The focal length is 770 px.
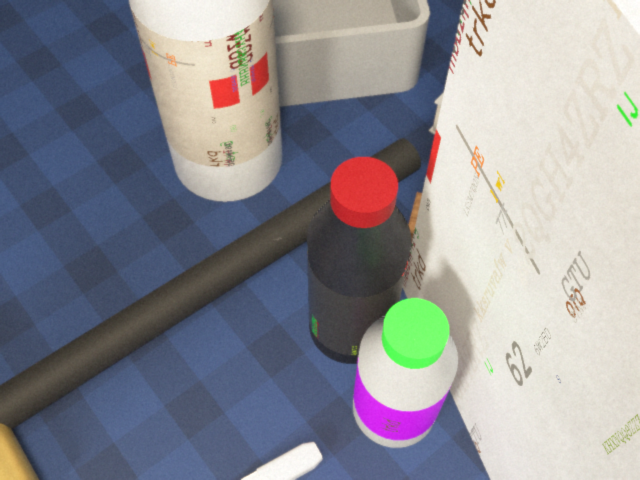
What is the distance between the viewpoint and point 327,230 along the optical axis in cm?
36.6

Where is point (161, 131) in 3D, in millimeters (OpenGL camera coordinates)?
(-113, 78, -553)

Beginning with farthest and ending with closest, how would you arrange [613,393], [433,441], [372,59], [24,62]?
1. [24,62]
2. [372,59]
3. [433,441]
4. [613,393]

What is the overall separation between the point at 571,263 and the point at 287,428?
0.23 m

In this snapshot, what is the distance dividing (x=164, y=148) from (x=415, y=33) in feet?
0.63

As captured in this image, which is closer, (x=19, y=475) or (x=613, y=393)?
(x=613, y=393)

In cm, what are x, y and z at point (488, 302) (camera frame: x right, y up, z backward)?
(7.7, -2.9, -35.4)

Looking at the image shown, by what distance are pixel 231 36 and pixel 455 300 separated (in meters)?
0.18

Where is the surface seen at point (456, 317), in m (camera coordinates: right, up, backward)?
(0.071, -0.041, -0.405)

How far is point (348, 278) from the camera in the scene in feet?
1.22

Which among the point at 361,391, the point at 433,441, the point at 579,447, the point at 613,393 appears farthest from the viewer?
the point at 433,441

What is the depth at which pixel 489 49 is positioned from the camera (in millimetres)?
278

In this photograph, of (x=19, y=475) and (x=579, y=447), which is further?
(x=19, y=475)

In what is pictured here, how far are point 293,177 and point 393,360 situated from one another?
207 mm

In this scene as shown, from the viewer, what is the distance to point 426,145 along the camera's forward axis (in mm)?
548

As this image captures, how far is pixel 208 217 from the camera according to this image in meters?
0.52

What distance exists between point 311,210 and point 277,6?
0.680 ft

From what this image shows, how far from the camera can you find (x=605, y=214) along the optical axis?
0.776 ft

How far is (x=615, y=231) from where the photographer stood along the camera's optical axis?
0.23 meters

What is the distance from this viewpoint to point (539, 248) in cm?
28.7

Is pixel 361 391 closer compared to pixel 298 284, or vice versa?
pixel 361 391

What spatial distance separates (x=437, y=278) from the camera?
0.42 m

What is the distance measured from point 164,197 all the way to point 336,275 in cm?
19.5
